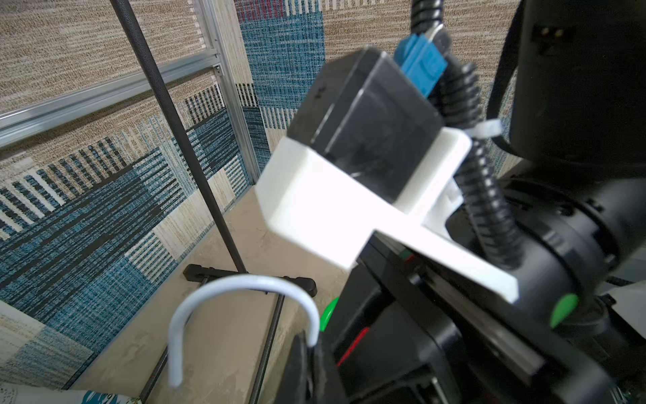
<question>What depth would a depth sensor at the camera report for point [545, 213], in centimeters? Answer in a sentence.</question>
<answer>It's roughly 9.3cm from the lens.</answer>
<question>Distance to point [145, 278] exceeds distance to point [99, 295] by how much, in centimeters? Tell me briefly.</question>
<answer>About 7.9cm further away.</answer>
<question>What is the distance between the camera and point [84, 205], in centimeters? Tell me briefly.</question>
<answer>Roughly 41.1cm.</answer>
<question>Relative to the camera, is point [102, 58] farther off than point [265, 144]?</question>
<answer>Nope.</answer>
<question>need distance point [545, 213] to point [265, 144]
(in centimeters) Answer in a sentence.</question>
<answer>It's about 72.6cm.</answer>
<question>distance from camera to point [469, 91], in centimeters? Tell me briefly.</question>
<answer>Depth: 6.4cm.</answer>
